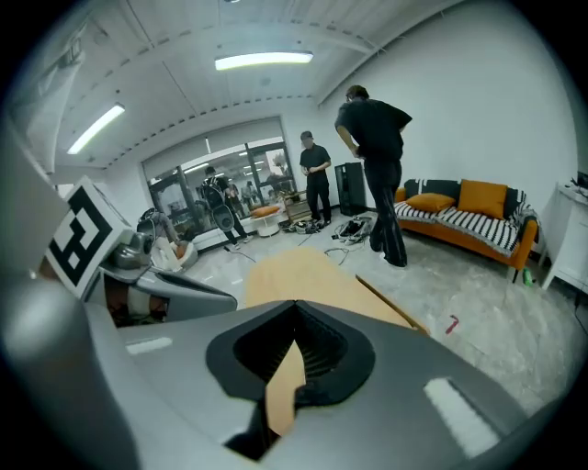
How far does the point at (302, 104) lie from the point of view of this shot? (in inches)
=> 97 in
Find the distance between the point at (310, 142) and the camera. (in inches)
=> 79 in
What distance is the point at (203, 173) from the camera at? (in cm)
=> 261 cm
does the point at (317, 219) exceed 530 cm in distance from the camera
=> No
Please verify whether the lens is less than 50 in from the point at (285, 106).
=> No
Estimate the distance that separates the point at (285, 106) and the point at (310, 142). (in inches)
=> 56 in
